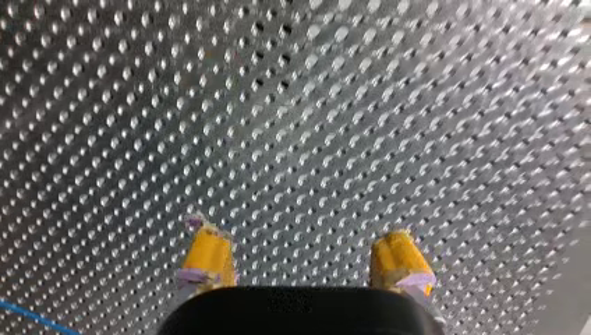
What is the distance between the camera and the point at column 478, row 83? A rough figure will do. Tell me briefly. Looking through the camera, the point at column 478, row 83 is about 0.31 meters away.
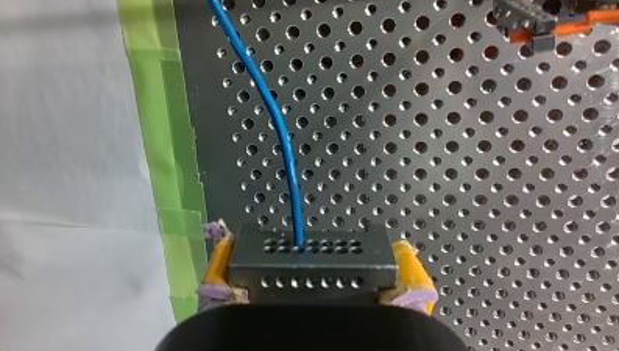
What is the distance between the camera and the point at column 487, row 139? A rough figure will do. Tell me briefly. Looking through the camera, the point at column 487, row 139 is about 0.31 meters away.
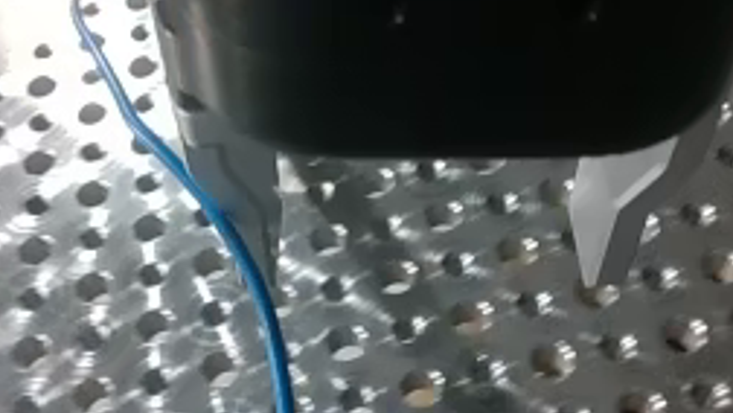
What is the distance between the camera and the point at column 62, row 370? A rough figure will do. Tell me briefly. Looking through the camera, the point at column 62, row 370 is about 0.20 meters away.
